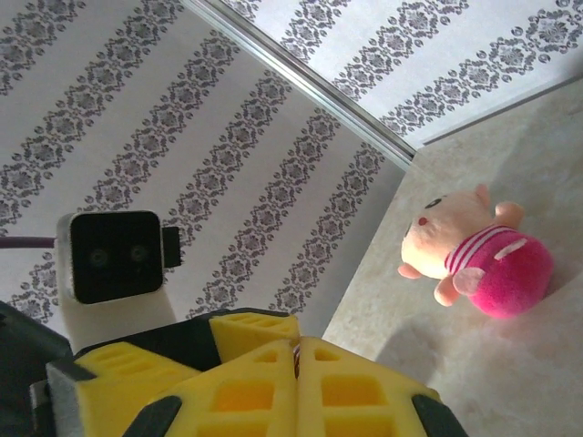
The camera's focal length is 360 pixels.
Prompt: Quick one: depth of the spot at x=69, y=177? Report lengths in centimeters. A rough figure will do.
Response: 64

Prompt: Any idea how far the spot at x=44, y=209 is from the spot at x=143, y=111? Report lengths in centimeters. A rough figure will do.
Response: 25

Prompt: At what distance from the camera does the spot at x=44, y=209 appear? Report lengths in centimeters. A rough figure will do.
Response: 63

